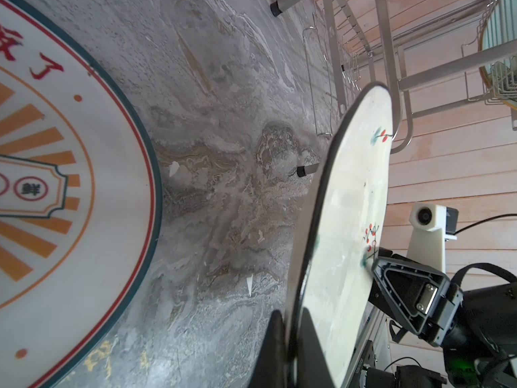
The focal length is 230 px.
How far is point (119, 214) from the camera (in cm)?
13.7
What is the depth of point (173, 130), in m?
0.181
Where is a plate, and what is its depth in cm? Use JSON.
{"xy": [69, 201], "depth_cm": 12.2}
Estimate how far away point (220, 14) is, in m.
0.240
